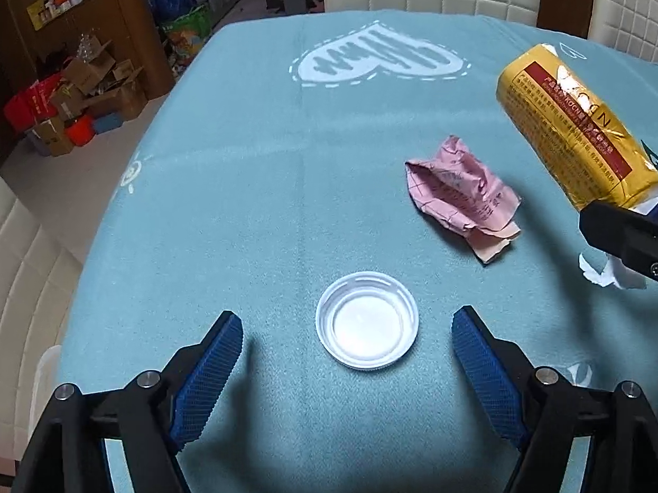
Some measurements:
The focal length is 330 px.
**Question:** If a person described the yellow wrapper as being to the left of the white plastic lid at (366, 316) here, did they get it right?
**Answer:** no

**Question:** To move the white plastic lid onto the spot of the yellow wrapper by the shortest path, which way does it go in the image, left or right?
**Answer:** right

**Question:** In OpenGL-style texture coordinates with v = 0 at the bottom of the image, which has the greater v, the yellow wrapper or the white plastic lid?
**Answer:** the yellow wrapper

